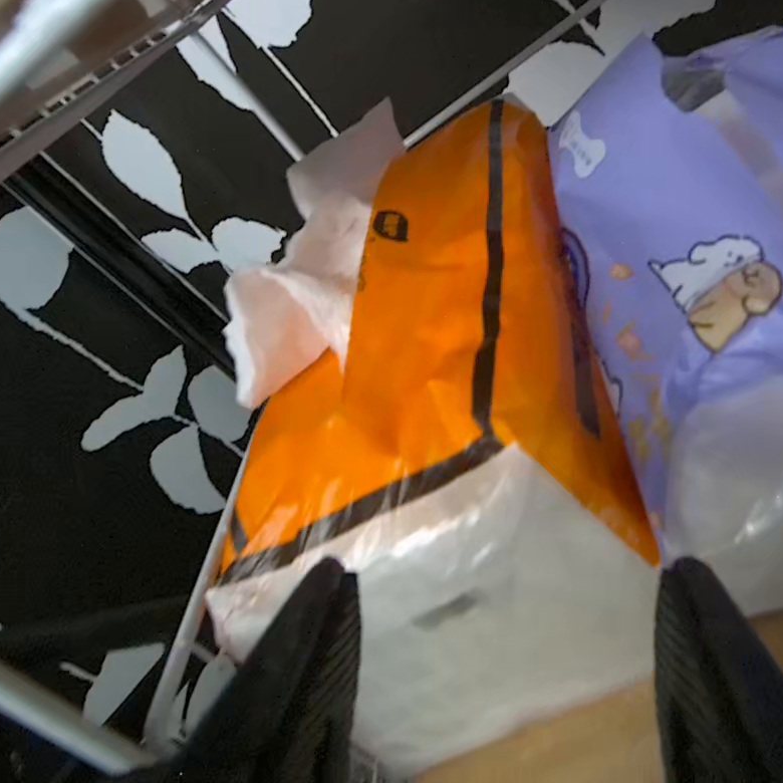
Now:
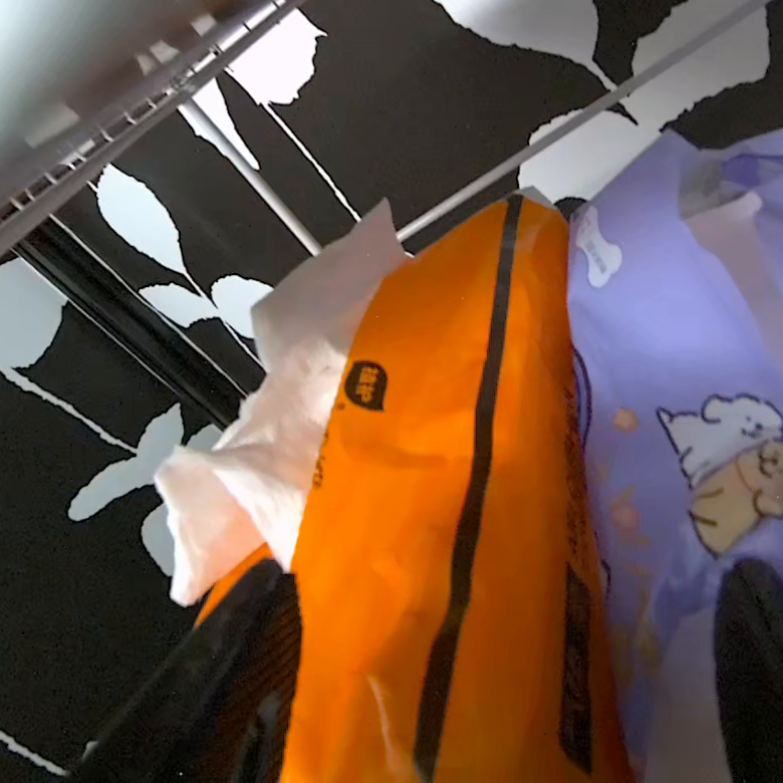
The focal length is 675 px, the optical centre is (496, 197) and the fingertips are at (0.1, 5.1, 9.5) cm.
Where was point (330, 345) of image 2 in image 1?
[356, 200]
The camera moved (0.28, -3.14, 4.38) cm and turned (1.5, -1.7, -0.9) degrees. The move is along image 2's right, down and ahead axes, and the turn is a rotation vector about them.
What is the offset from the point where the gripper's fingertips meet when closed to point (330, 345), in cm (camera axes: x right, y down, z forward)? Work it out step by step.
Match in image 1: (356, 200)
Lens distortion: small, but non-square pixels can throw off triangulation
Estimated depth ≈ 16.5 cm
Right of the camera ≈ -4.1 cm
Down from the camera ≈ 3.4 cm
From the fingertips = (right, down, depth) - fingertips = (-4.1, 3.4, 16.5) - (0.1, 5.1, 9.5) = (-4.2, -1.7, 7.0) cm
Is that point where the fingertips would close? no
